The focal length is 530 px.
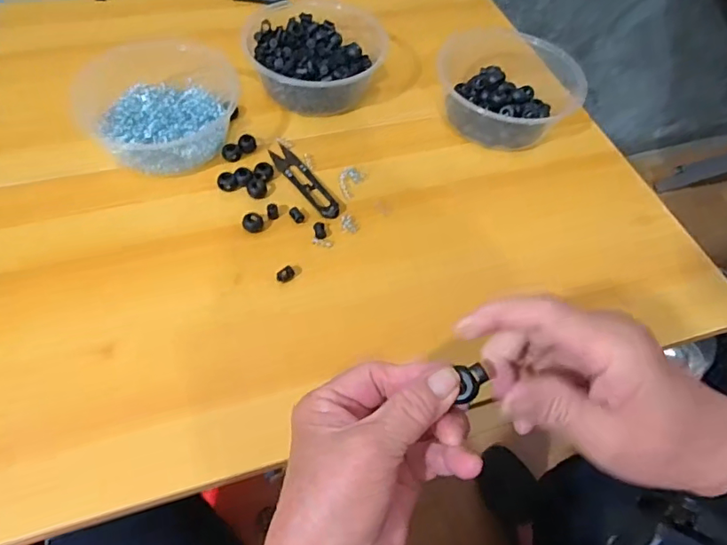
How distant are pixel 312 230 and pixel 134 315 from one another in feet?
0.504

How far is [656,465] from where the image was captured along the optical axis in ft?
0.709

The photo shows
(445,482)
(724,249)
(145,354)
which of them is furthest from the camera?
(724,249)

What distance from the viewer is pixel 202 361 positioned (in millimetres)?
379

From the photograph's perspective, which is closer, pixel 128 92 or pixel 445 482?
pixel 128 92

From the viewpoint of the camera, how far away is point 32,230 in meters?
0.401

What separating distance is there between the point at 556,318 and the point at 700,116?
1.190 metres

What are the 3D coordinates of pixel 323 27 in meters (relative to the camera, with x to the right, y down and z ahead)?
(-0.042, -0.256, 0.548)

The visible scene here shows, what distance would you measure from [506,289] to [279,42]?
0.332 m

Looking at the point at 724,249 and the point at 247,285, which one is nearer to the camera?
the point at 247,285

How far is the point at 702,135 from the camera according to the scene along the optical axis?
119.8 cm

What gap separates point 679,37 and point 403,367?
1.061m

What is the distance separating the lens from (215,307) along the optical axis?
0.399 metres

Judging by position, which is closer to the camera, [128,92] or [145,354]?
[145,354]

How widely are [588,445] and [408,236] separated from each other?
25.0 cm

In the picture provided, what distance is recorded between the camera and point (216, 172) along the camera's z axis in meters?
0.465

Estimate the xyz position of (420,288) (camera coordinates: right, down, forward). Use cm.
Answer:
(4.6, 1.3, 42.9)

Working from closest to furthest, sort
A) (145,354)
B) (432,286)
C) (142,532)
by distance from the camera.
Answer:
(142,532), (145,354), (432,286)

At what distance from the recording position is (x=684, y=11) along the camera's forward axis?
36.80 inches

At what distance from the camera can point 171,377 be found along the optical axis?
0.370 m

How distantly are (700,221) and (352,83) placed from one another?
114.8cm

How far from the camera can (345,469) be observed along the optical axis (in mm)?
213

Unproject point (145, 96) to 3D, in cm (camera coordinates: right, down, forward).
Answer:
(-20.2, -16.3, 48.0)
